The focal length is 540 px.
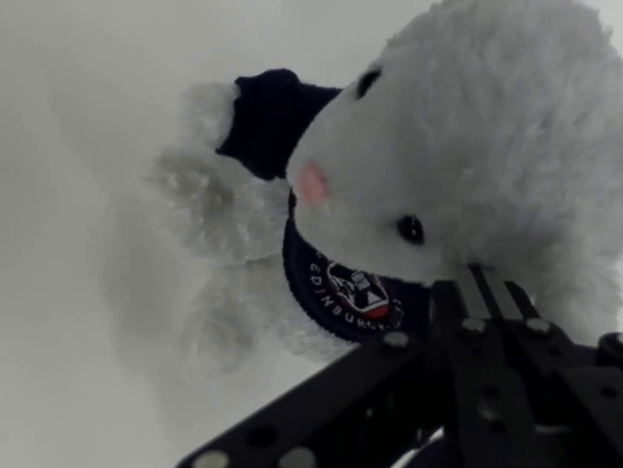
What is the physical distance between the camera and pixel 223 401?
1.263 feet

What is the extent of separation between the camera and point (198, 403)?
0.382 meters

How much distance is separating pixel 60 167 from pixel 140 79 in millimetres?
71

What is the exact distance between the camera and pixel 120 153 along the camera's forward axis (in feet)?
1.129

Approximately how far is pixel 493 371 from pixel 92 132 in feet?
0.996

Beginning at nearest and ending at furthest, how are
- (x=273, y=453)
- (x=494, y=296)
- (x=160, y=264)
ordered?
(x=273, y=453) → (x=494, y=296) → (x=160, y=264)

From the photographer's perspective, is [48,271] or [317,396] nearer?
[317,396]

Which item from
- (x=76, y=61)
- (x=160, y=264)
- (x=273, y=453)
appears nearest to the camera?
(x=273, y=453)

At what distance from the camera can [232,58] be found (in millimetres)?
346

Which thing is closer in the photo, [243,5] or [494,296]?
[494,296]

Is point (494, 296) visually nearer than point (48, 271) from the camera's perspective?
Yes

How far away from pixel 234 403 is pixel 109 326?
10.0cm

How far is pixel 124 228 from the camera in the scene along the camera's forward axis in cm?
35.3

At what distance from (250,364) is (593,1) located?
36.6cm

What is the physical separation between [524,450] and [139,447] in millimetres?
355

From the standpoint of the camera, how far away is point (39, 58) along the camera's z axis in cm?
32.7

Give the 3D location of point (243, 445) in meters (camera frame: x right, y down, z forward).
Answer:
(-0.011, 0.035, 0.091)

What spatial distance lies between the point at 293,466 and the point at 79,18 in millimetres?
317

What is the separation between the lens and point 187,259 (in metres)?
0.363

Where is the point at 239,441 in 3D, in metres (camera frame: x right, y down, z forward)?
(-0.012, 0.035, 0.092)

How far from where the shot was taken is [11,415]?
1.188 feet

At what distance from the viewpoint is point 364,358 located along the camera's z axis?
114mm

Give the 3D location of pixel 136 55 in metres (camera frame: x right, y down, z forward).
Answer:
(-0.103, -0.106, 0.336)
